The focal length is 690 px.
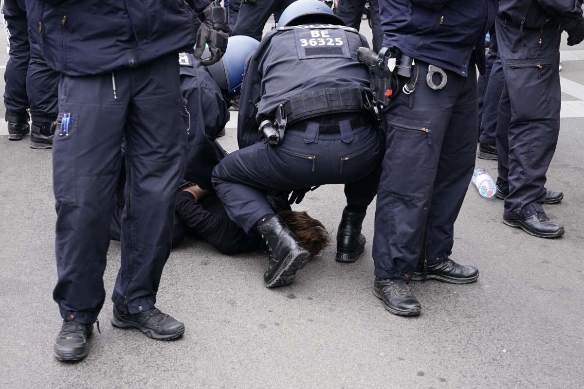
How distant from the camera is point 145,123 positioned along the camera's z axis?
107 inches

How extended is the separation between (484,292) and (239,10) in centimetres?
476

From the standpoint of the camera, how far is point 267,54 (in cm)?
362

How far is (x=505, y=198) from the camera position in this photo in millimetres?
4703

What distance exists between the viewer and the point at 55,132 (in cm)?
262

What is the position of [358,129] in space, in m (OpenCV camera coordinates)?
(0.33, -0.32, 3.38)

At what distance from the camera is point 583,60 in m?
9.32

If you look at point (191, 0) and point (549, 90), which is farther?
point (549, 90)

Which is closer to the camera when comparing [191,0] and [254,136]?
[191,0]

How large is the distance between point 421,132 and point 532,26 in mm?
1418

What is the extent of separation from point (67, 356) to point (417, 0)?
207 centimetres

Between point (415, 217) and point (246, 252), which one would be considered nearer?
point (415, 217)

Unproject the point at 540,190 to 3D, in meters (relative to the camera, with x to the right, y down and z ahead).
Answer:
(1.55, -0.03, 4.28)

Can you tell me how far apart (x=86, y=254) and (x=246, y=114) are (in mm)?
1343

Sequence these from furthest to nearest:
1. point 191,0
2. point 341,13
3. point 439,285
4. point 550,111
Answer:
point 341,13
point 550,111
point 439,285
point 191,0

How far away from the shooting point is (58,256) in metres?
2.70

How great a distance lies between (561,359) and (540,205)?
1.61 meters

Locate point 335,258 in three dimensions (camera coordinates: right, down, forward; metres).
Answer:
(0.24, 0.36, 3.81)

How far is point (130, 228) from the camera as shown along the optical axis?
2844 millimetres

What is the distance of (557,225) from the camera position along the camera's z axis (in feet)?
13.8

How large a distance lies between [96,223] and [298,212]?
1299 millimetres

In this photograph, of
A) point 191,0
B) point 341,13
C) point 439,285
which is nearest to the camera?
point 191,0

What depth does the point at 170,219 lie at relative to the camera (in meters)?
2.88
